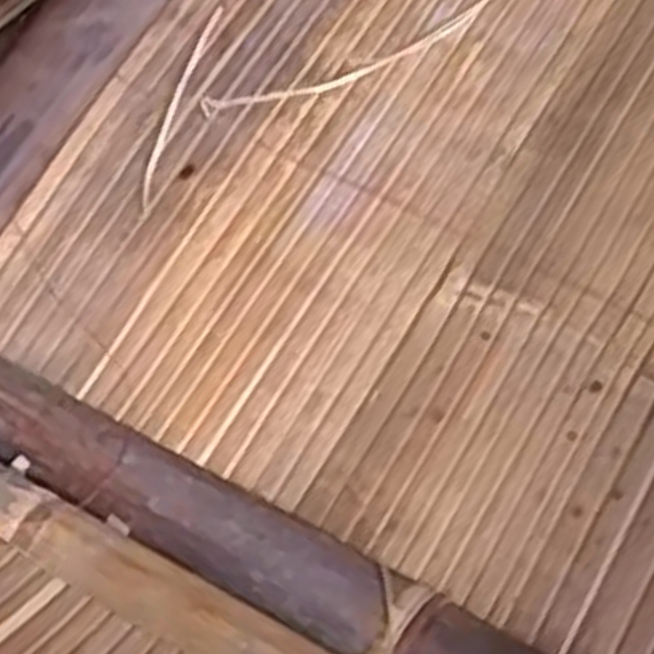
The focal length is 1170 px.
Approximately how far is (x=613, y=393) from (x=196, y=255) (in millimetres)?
237

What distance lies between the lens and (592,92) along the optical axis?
67.6 cm

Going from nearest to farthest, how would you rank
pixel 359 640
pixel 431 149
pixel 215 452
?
pixel 359 640
pixel 215 452
pixel 431 149

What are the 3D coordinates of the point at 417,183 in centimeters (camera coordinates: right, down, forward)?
(5.1, -7.9, 65.5)

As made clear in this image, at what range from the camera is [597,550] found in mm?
554

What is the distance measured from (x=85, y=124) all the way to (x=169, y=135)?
51 millimetres

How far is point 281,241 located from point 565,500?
210 mm

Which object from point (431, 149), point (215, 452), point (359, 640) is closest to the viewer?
point (359, 640)

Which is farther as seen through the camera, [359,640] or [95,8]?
[95,8]

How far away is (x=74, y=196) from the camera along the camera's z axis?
0.679m

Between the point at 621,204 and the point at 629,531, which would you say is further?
the point at 621,204

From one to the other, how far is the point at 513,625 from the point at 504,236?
0.701 feet

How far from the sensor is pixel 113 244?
2.168 ft

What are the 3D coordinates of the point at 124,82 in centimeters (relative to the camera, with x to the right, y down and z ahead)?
(-11.7, -14.1, 70.0)

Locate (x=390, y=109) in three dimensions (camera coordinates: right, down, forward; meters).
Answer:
(0.037, -0.123, 0.681)

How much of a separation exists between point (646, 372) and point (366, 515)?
0.528 ft

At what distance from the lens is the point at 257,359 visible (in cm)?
61.9

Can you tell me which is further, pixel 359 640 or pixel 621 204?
pixel 621 204

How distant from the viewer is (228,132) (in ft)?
2.231

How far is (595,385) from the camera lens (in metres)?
0.590

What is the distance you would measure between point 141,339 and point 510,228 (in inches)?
8.20

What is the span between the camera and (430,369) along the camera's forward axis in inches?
23.88

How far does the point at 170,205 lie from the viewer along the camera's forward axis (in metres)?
0.668
